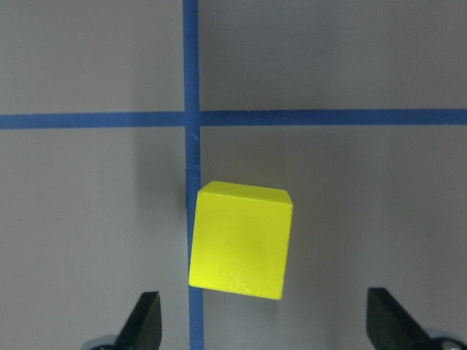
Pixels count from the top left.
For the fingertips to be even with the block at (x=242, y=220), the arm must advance 15 millimetres.
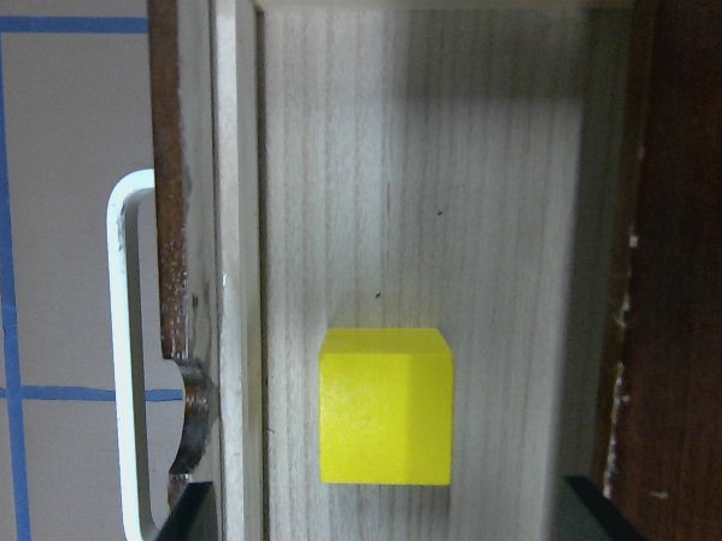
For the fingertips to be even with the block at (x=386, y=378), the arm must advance 42 millimetres.
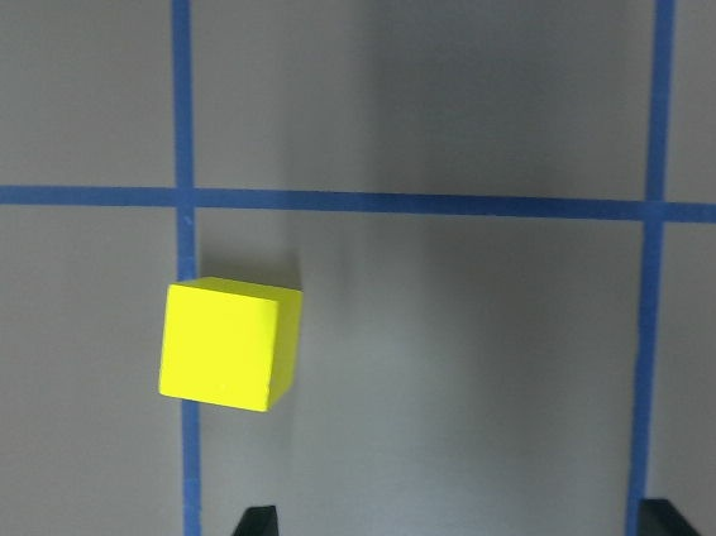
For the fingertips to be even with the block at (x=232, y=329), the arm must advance 100 millimetres.
